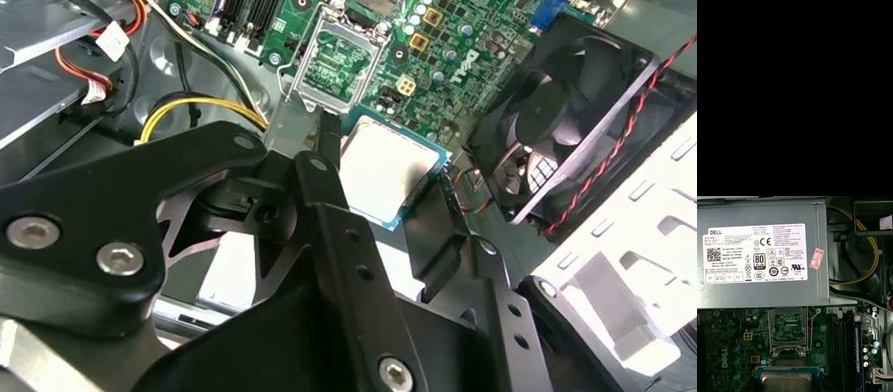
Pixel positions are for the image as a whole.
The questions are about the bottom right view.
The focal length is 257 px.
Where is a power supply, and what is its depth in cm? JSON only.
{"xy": [746, 230], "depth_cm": 19.3}
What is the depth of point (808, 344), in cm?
32.9
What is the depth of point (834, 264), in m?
0.342
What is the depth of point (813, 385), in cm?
14.6
